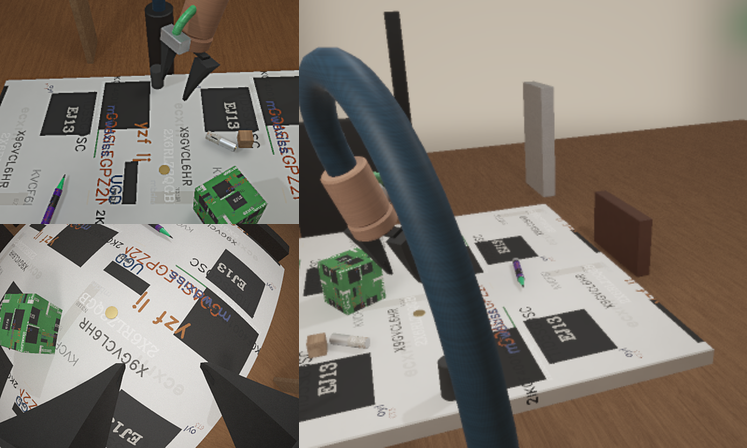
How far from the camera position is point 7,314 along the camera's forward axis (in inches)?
6.12

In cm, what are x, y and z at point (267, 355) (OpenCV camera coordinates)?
(102.6, 17.2, 101.3)

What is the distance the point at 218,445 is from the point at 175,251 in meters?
1.33

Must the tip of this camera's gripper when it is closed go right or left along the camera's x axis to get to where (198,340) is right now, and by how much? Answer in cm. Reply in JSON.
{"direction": "right", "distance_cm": 7.4}

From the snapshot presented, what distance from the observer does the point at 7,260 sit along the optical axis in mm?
259

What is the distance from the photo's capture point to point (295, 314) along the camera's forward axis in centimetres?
109.2

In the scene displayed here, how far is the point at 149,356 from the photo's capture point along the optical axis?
0.24 meters

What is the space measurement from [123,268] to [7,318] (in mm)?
223

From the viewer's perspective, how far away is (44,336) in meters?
0.20

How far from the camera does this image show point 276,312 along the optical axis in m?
1.07

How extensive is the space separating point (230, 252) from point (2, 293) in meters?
0.58

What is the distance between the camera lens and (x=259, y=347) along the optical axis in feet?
0.83

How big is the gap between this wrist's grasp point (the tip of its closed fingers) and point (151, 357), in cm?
12.7

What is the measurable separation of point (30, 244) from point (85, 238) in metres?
0.19

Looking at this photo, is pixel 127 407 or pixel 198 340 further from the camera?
pixel 198 340

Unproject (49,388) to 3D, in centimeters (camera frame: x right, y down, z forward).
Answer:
(-18.8, 9.9, 22.7)

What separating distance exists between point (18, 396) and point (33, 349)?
0.17 metres

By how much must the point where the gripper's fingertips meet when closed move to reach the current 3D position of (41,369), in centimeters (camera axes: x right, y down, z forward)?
(-21.6, 4.0, 11.3)

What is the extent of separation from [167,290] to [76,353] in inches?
7.66

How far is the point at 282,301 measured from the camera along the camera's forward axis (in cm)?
109.8

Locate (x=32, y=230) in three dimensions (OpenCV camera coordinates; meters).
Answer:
(-0.352, -0.317, 0.274)

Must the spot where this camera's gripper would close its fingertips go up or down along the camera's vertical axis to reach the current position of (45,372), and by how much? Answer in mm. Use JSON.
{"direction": "down", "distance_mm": 45}

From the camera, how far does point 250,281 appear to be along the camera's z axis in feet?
0.90

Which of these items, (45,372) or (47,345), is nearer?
(47,345)
